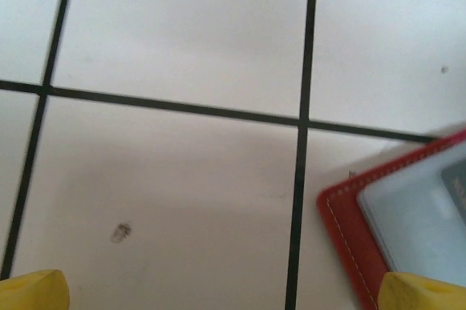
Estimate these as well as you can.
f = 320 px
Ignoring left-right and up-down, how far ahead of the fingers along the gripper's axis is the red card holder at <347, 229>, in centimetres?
2.7 centimetres

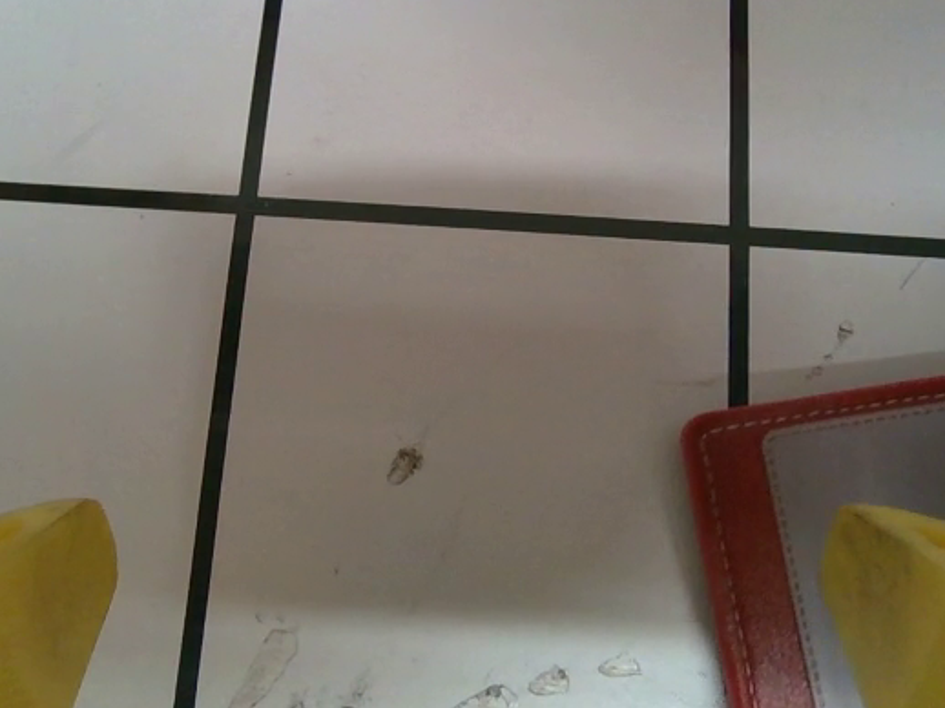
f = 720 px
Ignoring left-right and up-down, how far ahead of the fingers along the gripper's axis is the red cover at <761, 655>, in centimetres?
1.6 centimetres

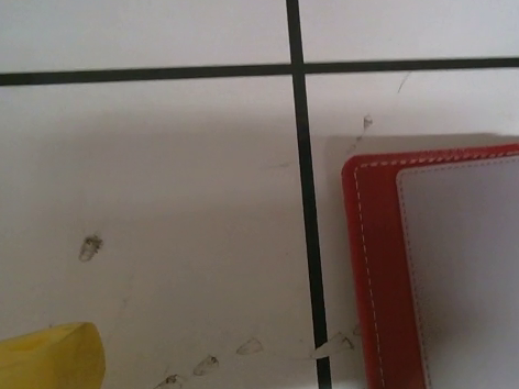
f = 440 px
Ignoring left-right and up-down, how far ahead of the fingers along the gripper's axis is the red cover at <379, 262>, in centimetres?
3.3 centimetres

